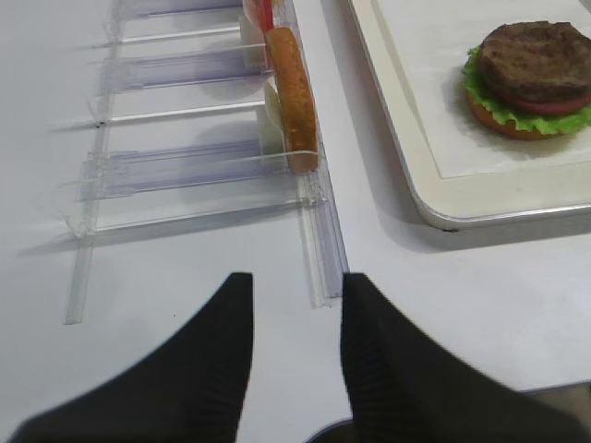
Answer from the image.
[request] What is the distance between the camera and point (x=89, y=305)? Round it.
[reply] Roughly 11 inches.
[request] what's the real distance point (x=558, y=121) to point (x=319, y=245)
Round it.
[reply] Close to 7 inches.
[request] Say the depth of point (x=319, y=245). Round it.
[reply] Maybe 12 inches.
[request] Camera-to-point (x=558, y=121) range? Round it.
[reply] Estimated at 12 inches.
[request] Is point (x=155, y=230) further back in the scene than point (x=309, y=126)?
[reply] yes
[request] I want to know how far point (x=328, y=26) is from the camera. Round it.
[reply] About 16 inches.
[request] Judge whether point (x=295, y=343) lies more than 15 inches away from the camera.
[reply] no
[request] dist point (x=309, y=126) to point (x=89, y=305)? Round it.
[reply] That's roughly 7 inches.
